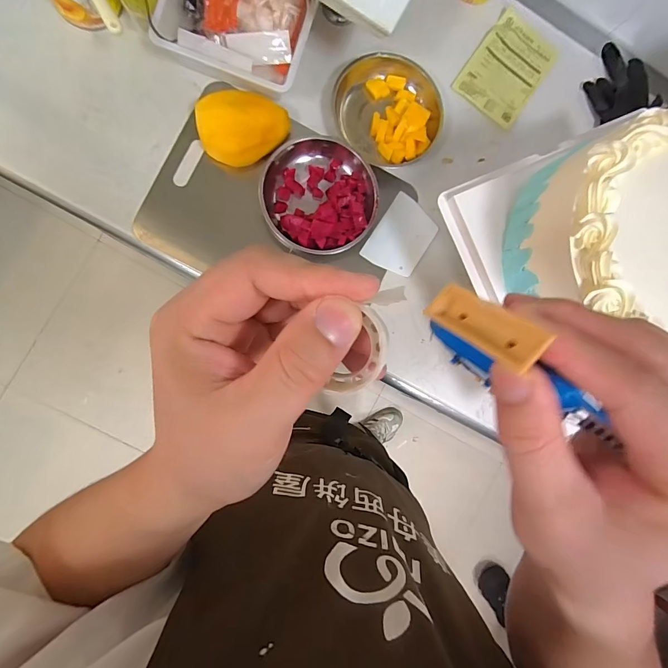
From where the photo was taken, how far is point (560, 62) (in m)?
0.68

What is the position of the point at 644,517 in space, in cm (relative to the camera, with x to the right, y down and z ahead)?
(10.7, 6.3, 12.5)

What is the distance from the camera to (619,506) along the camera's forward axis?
130 mm

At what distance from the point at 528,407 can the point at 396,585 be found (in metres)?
0.19

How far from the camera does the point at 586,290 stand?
379 millimetres

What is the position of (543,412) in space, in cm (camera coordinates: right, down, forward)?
(7.7, 2.9, 13.3)

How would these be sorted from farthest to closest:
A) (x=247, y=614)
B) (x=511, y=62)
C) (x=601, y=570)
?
(x=511, y=62) → (x=247, y=614) → (x=601, y=570)

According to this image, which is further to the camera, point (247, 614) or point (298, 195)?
point (298, 195)

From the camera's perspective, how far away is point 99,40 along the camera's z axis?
22.23 inches

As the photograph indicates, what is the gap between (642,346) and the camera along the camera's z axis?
0.13 m

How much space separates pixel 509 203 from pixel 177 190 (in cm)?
50.0

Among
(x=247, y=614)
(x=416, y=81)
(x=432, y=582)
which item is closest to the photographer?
(x=247, y=614)

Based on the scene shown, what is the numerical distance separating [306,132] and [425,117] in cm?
19.9

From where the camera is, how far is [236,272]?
0.13 meters

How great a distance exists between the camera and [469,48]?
2.167 feet

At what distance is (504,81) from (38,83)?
768 millimetres

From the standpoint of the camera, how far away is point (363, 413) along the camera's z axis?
1.31 m

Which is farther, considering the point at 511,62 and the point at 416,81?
the point at 511,62

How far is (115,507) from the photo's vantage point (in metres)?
0.19

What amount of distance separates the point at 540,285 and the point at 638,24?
0.66 metres

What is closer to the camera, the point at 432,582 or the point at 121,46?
the point at 432,582

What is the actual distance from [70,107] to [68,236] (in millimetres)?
1085

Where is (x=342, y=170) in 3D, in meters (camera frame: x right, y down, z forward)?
(0.014, -0.276, 0.613)
